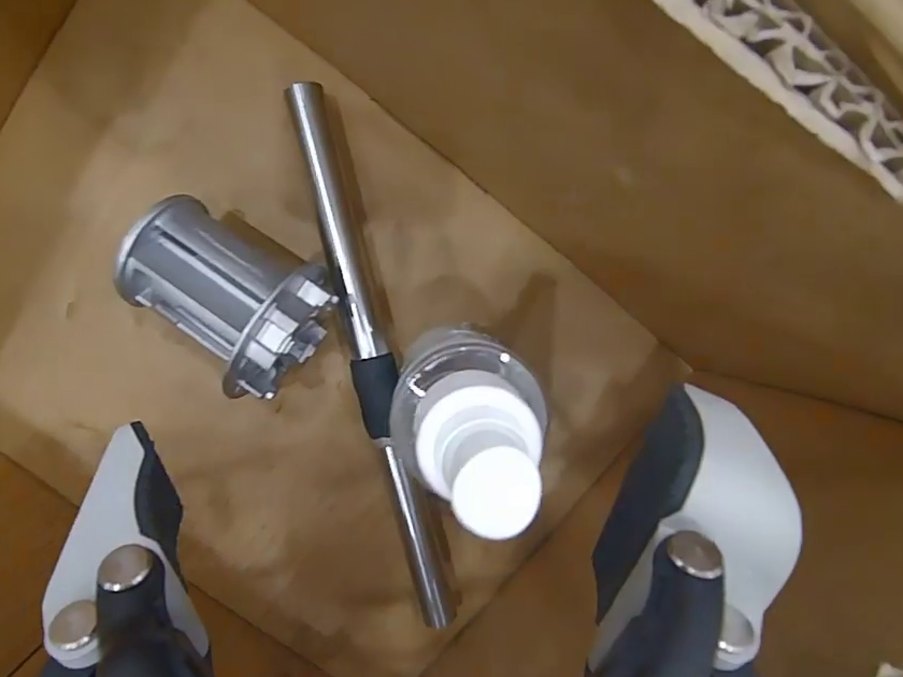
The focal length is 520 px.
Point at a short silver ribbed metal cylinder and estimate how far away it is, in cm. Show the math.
Position in the image: (253, 312)
Endpoints: (148, 213), (306, 358)
Span in pixels = √((306 − 148)² + (358 − 213)²) = 214 px
Actual span ≈ 7.5 cm
Depth = focal length × actual span / span in pixels = 520 × 7.5 / 214 = 18.2 cm
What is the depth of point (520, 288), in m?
0.217
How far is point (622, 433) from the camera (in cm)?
22.9
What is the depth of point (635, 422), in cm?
22.8
